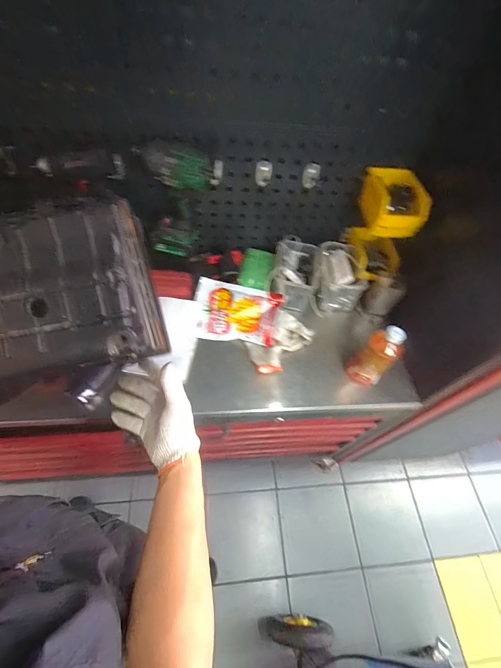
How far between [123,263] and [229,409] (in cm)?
43.9

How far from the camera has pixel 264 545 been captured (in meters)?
1.279

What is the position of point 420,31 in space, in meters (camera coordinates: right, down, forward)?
(0.285, -0.507, 0.543)

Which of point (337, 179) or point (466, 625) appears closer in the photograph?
point (337, 179)

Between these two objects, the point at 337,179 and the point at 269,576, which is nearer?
the point at 337,179

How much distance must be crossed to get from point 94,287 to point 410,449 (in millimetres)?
1473

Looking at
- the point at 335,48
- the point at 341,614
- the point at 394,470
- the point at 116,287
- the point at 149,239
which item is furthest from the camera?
the point at 394,470

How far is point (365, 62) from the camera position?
1.897ft

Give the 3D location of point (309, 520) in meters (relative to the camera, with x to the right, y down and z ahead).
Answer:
(0.245, 0.775, 1.339)

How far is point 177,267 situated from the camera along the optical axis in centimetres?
87.7

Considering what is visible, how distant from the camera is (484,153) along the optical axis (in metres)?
0.694

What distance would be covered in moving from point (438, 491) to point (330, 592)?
654mm

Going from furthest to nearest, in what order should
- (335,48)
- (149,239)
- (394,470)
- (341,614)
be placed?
(394,470)
(341,614)
(149,239)
(335,48)

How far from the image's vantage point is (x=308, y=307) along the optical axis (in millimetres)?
869

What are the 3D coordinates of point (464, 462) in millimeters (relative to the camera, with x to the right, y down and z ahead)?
(1003, 603, 1518)

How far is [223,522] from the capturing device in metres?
1.318

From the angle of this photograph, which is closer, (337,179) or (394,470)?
(337,179)

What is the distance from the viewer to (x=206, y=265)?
0.894 meters

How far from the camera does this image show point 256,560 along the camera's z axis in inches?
49.35

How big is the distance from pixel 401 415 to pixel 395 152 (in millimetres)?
630

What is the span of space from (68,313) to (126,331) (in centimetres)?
7.2

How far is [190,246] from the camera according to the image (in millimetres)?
794

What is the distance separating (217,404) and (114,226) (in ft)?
1.499
